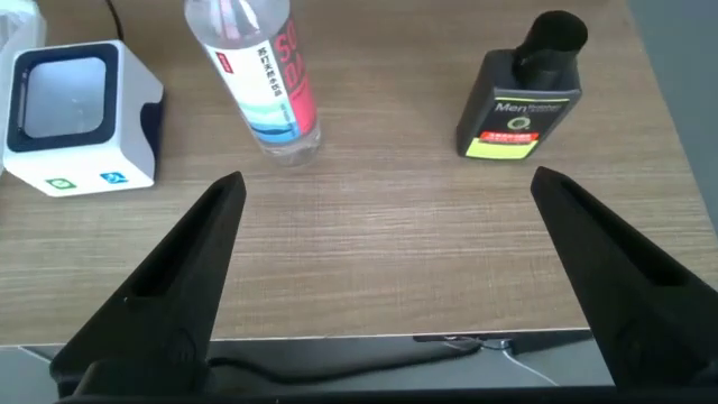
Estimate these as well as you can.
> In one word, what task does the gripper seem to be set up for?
Grasping
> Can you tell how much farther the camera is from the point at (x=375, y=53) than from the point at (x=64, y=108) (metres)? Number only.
0.09
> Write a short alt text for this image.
A black gripper faces a wooden tabletop with two bottles and a white scanner.
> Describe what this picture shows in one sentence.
Two black gripper fingers reach over a wood-grain tabletop holding a white payment scanner, a clear plastic bottle with a red, white and blue label, and a black bottle.
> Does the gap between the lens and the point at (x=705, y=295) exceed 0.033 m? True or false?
True.
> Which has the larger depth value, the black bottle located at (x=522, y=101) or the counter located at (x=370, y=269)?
counter
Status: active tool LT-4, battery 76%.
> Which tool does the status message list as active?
LT-4
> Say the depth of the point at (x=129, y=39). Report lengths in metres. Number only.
0.39
